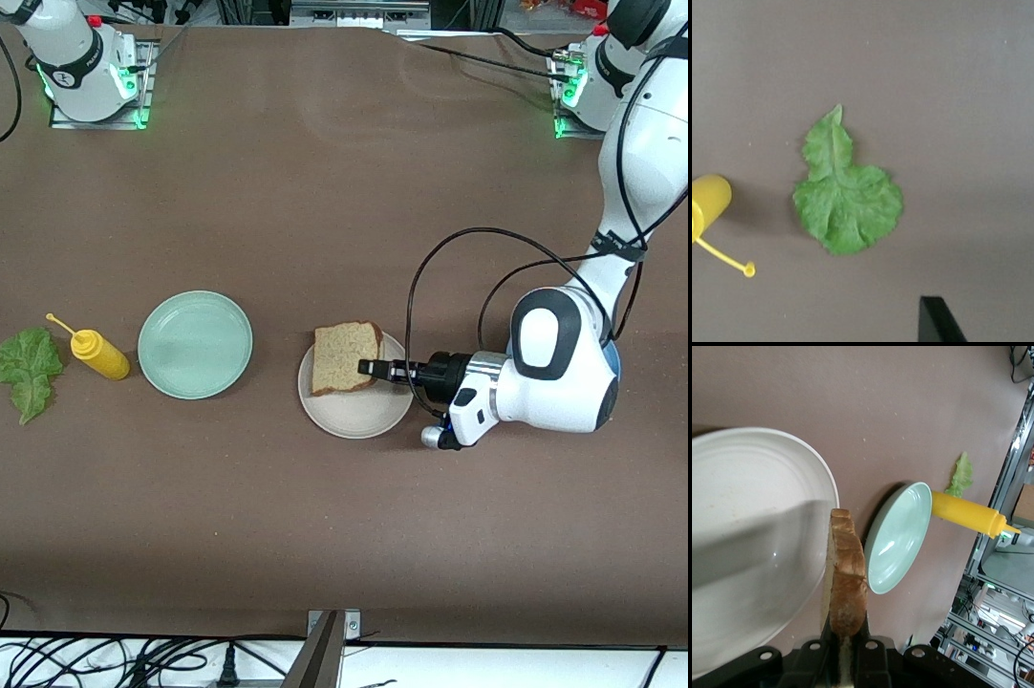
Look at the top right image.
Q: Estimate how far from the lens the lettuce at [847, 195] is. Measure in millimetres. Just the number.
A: 540
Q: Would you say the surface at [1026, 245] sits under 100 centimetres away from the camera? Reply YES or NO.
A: YES
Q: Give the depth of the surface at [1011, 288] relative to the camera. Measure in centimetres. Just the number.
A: 58.3
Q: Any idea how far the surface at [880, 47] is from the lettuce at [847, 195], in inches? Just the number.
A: 6.8
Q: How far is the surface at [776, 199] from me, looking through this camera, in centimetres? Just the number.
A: 54.1
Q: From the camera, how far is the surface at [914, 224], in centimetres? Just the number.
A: 56.1
